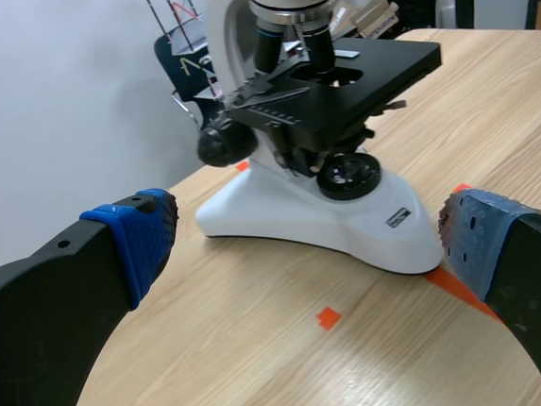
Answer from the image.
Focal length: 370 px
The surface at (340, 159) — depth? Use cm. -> 38.4
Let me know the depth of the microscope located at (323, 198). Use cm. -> 36.9
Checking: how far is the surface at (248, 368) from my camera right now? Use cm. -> 33.6
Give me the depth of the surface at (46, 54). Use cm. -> 116.7
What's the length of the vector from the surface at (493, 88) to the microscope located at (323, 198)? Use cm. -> 37.4
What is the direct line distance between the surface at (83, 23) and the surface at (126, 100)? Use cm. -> 27.4
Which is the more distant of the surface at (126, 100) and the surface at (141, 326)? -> surface at (126, 100)
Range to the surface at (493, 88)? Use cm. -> 54.8
